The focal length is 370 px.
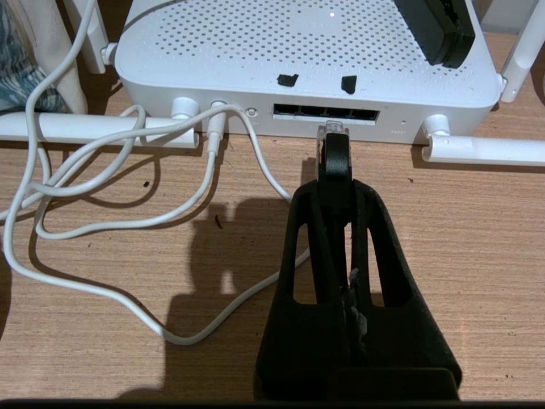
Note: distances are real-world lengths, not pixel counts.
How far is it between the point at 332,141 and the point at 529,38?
14.9 centimetres

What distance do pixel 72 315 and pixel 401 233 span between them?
154 millimetres

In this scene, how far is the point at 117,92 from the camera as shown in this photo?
224mm

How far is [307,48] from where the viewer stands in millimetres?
192

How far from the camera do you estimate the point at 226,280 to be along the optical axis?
0.17 meters

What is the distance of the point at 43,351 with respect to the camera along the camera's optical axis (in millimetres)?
154

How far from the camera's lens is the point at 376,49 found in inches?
7.62

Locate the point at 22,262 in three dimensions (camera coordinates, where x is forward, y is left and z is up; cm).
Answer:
(17.3, 11.1, -2.6)

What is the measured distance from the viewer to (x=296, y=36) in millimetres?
196

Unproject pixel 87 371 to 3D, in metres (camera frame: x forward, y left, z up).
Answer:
(0.149, 0.072, -0.065)

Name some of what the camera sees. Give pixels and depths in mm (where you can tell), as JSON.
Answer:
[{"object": "white router", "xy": [302, 51], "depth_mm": 191}, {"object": "ethernet cable", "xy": [334, 128]}]

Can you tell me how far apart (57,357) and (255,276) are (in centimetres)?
8.4

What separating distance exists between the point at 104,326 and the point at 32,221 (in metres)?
0.07

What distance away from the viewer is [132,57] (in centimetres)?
18.8

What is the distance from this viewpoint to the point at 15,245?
0.582ft
